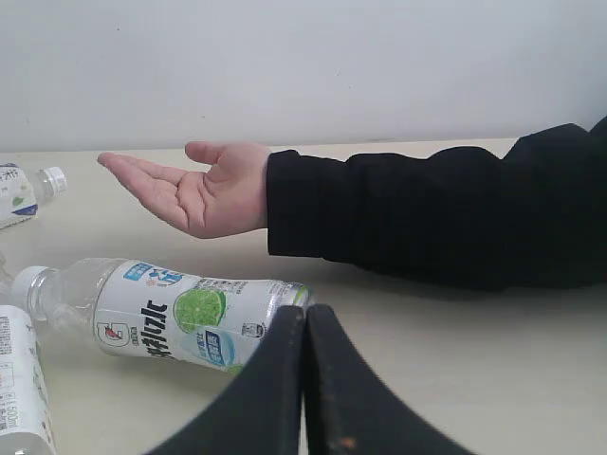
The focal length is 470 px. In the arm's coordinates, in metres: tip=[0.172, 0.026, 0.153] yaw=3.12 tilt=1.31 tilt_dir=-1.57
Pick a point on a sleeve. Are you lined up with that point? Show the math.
Sleeve: at (427, 218)
Spot straight below the gripper: below the picture
Error right in the picture: about 0.087 m
Error up in the picture: about 0.198 m
Picture right, in the arm's axes = (cos(yaw), sin(yaw)) = (cos(3.12), sin(3.12)) = (-1.000, 0.022)
Picture up, in the arm's axes = (-sin(yaw), cos(yaw)) = (-0.022, -1.000)
Move = error right * picture right + error up * picture up = 0.087 * (-1.000, 0.022) + 0.198 * (-0.022, -1.000) = (-0.091, -0.196) m
Target = tip + move = (0.172, 0.026) + (-0.091, -0.196) = (0.081, -0.170) m
Distance to move = sqrt((-0.091)^2 + (-0.196)^2) = 0.216 m
Lined up (within 0.02 m)? 0.216 >= 0.02, so no
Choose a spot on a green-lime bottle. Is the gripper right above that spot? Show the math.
Green-lime bottle: at (166, 313)
Spot straight below the gripper: below the picture
Error right in the picture: about -0.094 m
Error up in the picture: about 0.130 m
Picture right, in the arm's axes = (cos(yaw), sin(yaw)) = (cos(3.12), sin(3.12)) = (-1.000, 0.022)
Picture up, in the arm's axes = (-sin(yaw), cos(yaw)) = (-0.022, -1.000)
Move = error right * picture right + error up * picture up = -0.094 * (-1.000, 0.022) + 0.130 * (-0.022, -1.000) = (0.091, -0.132) m
Target = tip + move = (0.172, 0.026) + (0.091, -0.132) = (0.263, -0.106) m
Distance to move = sqrt(0.091^2 + (-0.132)^2) = 0.160 m
Lined up (within 0.02 m)? 0.160 >= 0.02, so no
